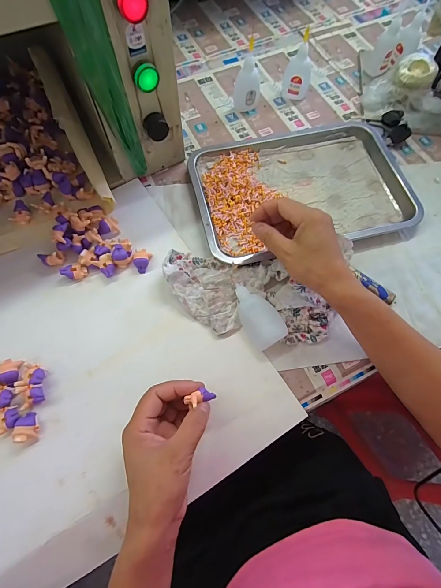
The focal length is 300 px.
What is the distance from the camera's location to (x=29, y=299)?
0.388 m

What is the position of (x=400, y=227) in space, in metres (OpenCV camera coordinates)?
(0.252, -0.093, 0.426)

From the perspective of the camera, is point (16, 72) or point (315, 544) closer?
point (315, 544)

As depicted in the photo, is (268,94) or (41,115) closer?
(41,115)

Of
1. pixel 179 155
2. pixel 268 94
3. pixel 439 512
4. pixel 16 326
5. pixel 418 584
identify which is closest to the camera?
pixel 418 584

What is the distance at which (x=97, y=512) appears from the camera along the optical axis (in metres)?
0.309

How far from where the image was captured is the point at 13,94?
1.586 ft

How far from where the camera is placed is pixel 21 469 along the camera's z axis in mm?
323

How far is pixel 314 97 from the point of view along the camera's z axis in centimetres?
55.4

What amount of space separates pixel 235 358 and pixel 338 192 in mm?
302

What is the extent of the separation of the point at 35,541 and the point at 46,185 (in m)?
0.429

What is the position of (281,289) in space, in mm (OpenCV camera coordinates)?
(80, -5, 397)

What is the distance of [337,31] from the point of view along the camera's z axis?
0.622m

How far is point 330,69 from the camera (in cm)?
57.8

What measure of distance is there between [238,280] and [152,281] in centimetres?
11.3

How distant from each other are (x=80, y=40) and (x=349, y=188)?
0.386 m

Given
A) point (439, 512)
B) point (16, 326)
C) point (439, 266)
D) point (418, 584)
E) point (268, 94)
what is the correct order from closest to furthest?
point (418, 584) < point (16, 326) < point (439, 266) < point (268, 94) < point (439, 512)

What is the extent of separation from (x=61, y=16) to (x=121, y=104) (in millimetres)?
94

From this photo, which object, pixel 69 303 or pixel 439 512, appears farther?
pixel 439 512

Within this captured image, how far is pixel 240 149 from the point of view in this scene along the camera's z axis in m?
0.484

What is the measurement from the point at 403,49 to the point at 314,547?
762 mm

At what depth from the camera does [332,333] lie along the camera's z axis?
382 millimetres

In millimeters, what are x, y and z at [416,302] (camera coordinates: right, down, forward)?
(256, 11, 399)
